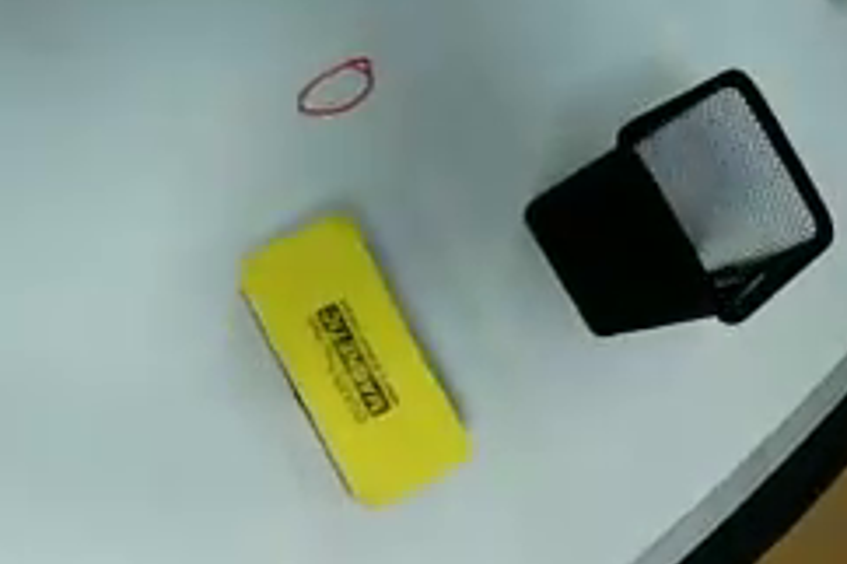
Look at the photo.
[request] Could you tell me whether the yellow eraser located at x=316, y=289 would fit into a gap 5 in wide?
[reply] Yes.
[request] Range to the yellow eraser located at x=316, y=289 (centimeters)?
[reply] 28.0
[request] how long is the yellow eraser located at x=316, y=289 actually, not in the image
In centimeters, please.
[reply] 11.0
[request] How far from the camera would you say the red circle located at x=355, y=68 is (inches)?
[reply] 12.5
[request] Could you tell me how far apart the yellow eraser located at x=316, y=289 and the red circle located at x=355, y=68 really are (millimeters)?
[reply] 113
